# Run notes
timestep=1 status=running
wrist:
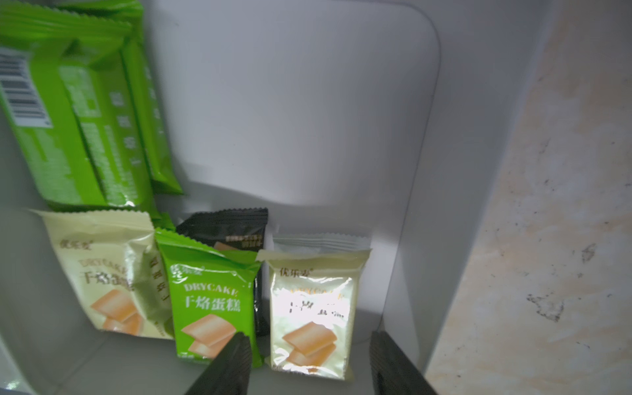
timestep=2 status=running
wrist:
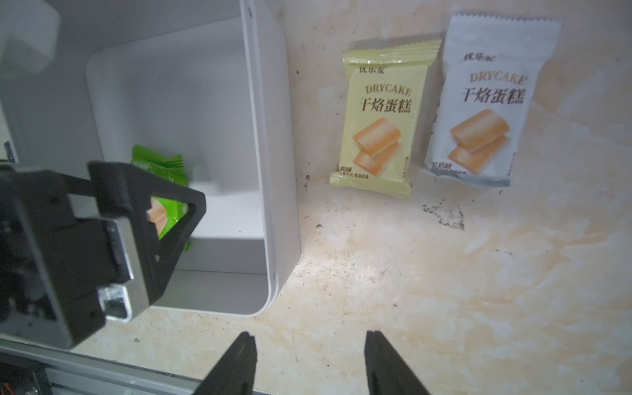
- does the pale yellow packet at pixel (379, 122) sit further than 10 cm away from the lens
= Yes
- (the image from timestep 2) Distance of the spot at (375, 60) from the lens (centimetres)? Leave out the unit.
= 13.1
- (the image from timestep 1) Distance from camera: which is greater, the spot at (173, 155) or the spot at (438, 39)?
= spot at (173, 155)
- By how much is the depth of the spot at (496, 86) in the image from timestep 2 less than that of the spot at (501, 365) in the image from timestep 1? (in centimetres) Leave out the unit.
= 3.9
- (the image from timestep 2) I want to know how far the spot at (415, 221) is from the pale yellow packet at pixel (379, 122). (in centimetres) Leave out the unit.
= 7.0
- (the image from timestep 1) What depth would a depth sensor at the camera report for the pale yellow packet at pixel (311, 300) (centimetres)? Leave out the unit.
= 10.6
